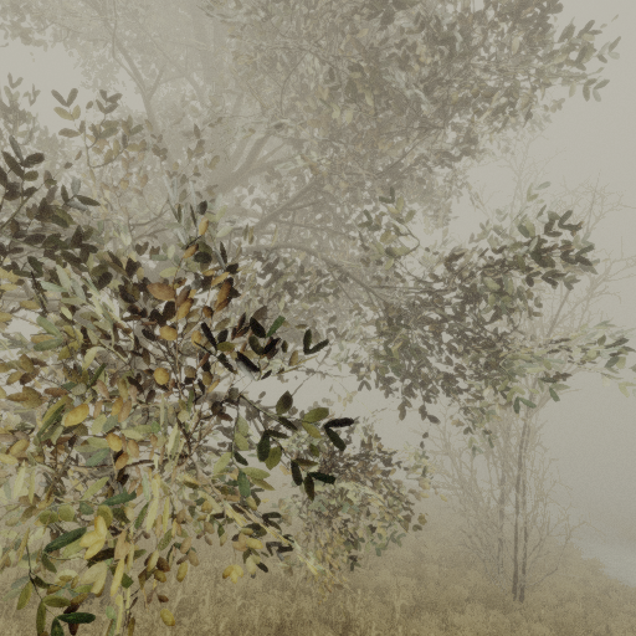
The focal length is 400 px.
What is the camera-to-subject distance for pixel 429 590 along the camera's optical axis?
9459mm

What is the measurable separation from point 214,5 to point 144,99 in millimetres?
3903

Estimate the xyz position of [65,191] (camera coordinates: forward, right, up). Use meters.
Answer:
(2.84, -1.85, 0.92)

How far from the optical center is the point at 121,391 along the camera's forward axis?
2.08m

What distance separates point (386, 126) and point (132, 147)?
12.0 feet

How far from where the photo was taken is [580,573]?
13.5 meters

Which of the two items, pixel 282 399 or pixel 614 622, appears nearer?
pixel 282 399

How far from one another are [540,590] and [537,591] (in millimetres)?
1461

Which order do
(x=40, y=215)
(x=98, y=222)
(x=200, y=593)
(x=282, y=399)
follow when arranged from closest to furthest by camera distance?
(x=282, y=399) → (x=40, y=215) → (x=98, y=222) → (x=200, y=593)

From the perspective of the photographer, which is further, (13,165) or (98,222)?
(98,222)

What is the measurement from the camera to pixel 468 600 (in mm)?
10475

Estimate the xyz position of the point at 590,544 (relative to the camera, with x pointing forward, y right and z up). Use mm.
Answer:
(22993, 15419, -12872)

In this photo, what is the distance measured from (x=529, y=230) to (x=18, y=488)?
170 inches

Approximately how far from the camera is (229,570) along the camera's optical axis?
2.48 metres

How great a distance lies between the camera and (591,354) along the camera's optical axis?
14.5 ft

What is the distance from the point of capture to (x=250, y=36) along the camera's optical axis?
7476mm

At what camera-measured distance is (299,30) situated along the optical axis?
21.1ft

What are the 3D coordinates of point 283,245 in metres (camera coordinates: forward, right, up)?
(7.71, -0.68, 1.41)

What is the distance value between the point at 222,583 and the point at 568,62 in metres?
9.92

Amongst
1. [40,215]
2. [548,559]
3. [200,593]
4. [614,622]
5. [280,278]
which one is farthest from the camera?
[548,559]

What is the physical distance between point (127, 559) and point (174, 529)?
0.69m

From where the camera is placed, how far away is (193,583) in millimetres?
7343

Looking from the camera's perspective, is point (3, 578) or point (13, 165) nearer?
point (13, 165)
